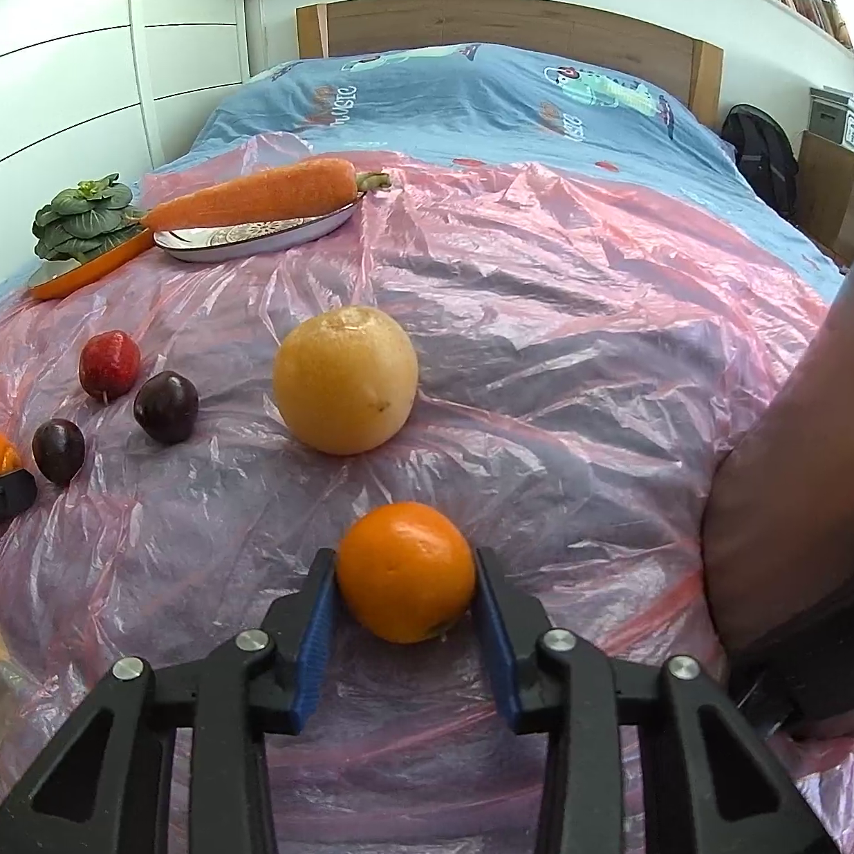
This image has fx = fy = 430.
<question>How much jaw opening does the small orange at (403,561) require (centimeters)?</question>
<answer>About 3.4cm</answer>
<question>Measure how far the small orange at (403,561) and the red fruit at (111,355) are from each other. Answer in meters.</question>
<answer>About 0.176m</answer>
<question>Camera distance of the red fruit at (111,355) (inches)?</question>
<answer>About 6.7in</answer>
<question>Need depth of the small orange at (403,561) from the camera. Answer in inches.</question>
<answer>About 3.8in</answer>
